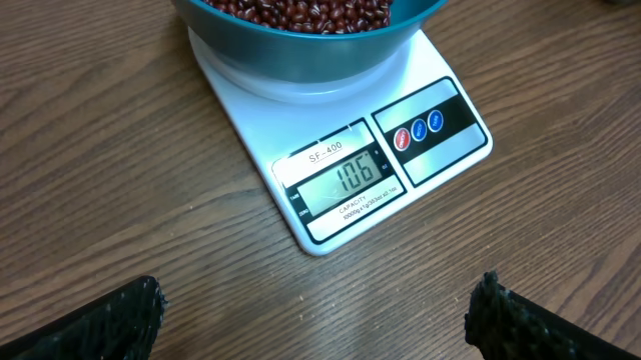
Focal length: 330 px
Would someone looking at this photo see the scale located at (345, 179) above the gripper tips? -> yes
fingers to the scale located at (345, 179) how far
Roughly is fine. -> ~4in
